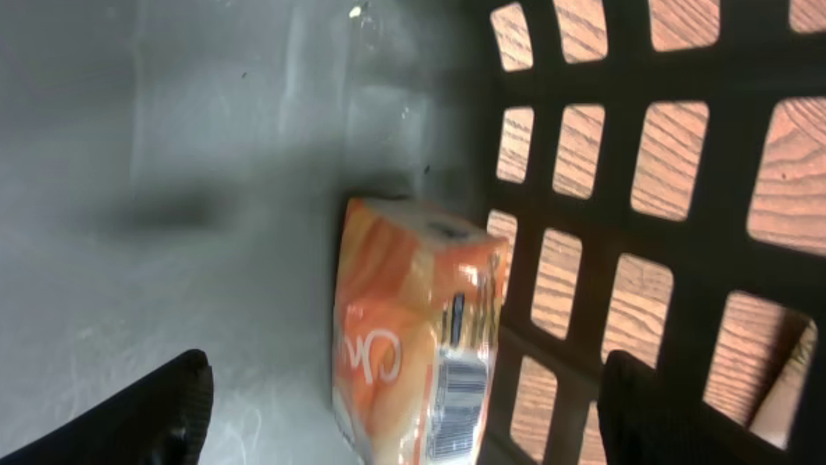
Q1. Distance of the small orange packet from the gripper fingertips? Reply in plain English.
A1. From the end effector fingertips to the small orange packet it is 20 millimetres.

